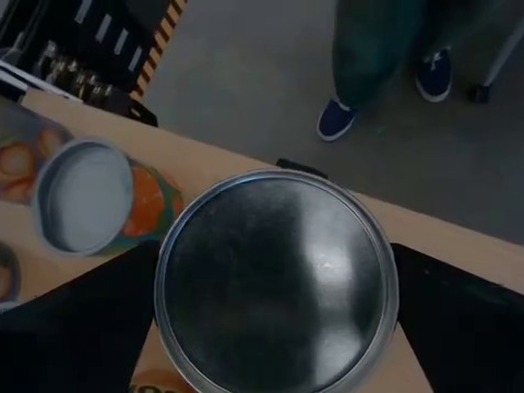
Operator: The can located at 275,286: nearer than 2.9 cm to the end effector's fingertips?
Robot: yep
